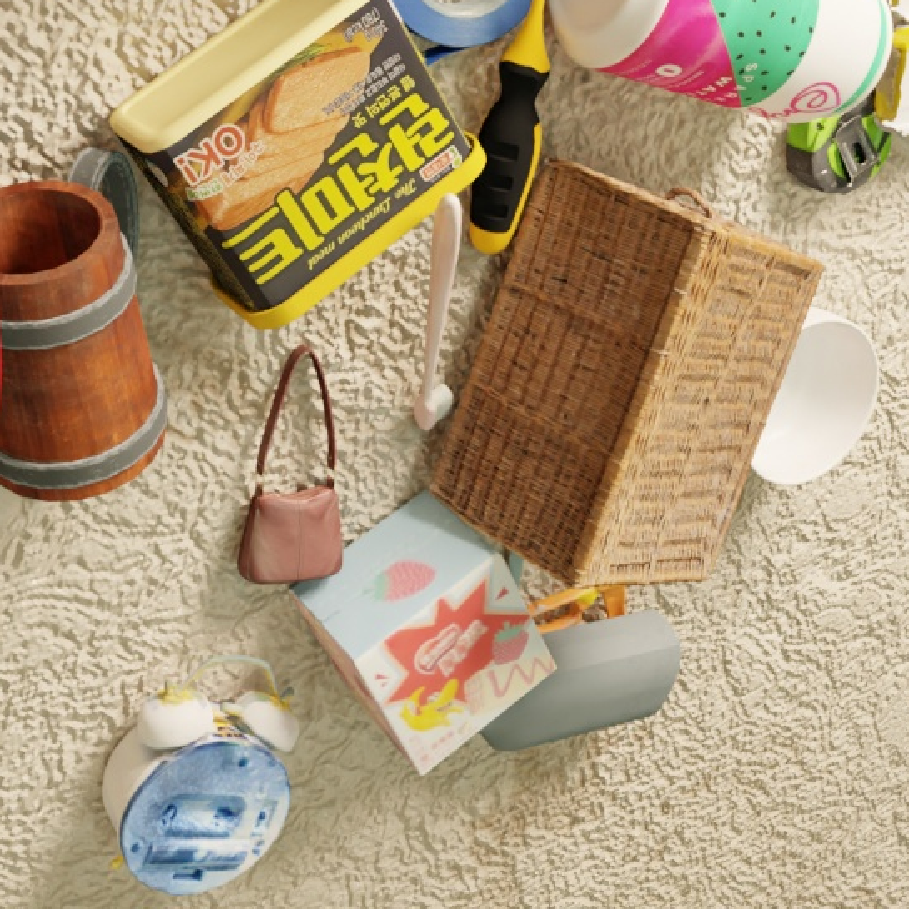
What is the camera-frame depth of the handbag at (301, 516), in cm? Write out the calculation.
Opposite edges: (294, 347), (292, 584)
True size across the line of sight: about 11.7 cm
Size in pixels = sqrt((294 - 292)^2 + (584 - 347)^2) = 237 px
Focal length: about 1530 px
Depth = focal length * true size / size in pixels = 1530 * 11.7 / 237 = 75.5 cm
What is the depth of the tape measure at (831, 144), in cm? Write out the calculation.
Opposite edges: (787, 171), (889, 133)
True size across the line of sight: about 6.1 cm
Size in pixels = sqrt((889 - 787)^2 + (171 - 133)^2) = 109 px
Depth = focal length * true size / size in pixels = 1530 * 6.1 / 109 = 85.6 cm
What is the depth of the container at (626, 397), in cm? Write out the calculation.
Opposite edges: (689, 191), (550, 574)
True size across the line of sight: about 20.6 cm
Size in pixels = sqrt((689 - 550)^2 + (574 - 191)^2) = 407 px
Depth = focal length * true size / size in pixels = 1530 * 20.6 / 407 = 77.4 cm
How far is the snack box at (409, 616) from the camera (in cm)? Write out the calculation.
Opposite edges: (360, 536), (501, 714)
True size across the line of sight: about 11.8 cm
Size in pixels = sqrt((501 - 360)^2 + (714 - 536)^2) = 227 px
Depth = focal length * true size / size in pixels = 1530 * 11.8 / 227 = 79.5 cm
